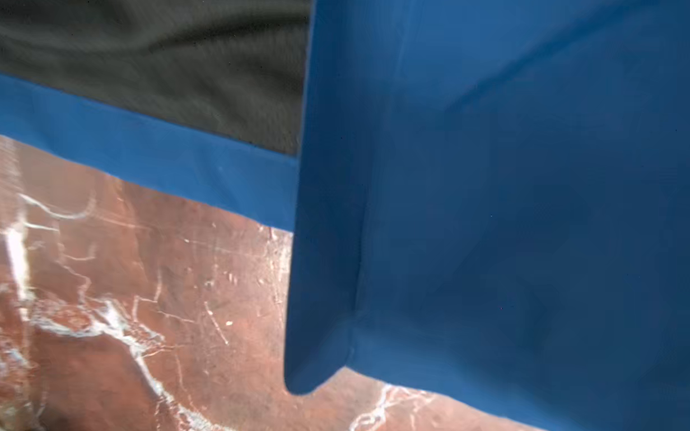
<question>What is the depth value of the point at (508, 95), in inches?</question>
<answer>3.8 in.</answer>
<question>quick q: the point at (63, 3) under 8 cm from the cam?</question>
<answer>No.</answer>
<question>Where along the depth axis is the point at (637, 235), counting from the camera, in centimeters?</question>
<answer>8.7 cm.</answer>
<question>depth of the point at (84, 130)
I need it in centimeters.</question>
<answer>15.9 cm.</answer>
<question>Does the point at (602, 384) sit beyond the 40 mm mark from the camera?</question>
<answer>Yes.</answer>
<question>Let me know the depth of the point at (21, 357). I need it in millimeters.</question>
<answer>214 mm.</answer>
